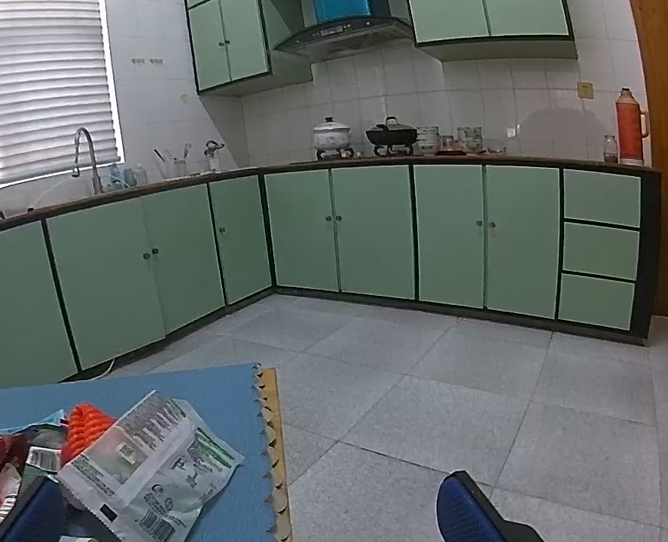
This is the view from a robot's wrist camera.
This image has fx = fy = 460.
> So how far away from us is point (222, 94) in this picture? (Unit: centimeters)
approx. 303.7 centimeters
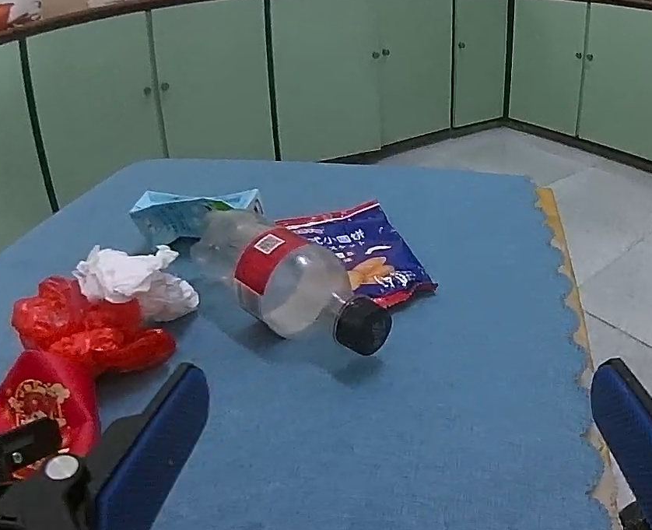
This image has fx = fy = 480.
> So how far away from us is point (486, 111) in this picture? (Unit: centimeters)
approx. 230.0 centimeters
